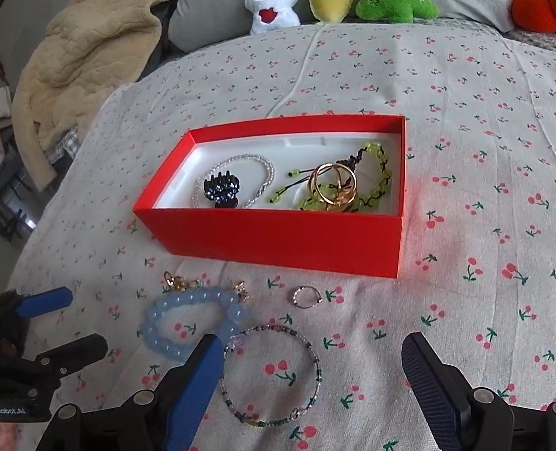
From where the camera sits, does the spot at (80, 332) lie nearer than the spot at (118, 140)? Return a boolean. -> True
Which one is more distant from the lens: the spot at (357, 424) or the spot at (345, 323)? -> The spot at (345, 323).
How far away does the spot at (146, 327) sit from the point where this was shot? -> 19.3 cm.
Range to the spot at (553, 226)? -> 14.0 cm.
